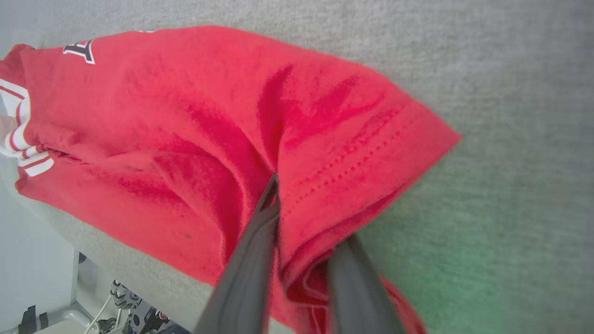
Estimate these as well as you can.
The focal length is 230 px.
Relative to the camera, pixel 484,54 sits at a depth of 6.7cm.
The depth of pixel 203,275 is 14.0cm.
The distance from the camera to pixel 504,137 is 6.7cm.
